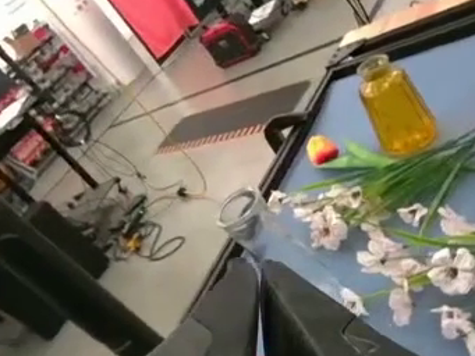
In the image, to move the white flower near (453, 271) to the yellow vase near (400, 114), is the direction down or up?
Answer: up
To line the gripper up with the white flower along the image's horizontal axis, should it move left or right?
Answer: right
left or right: which way must the yellow vase be moved to line up with the gripper?
Answer: left
is the yellow vase closer to the camera than the white flower or farther? one word please
Answer: farther
